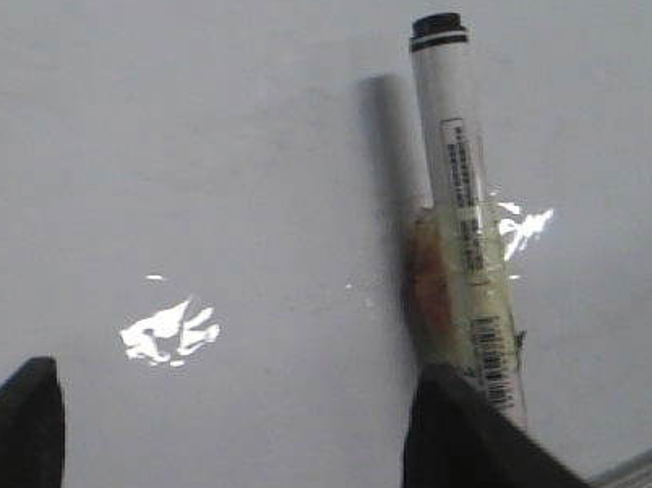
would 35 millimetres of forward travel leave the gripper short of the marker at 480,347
Yes.

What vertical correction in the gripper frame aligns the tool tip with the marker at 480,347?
42 millimetres down.

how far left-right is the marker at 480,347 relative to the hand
65 millimetres to the right.

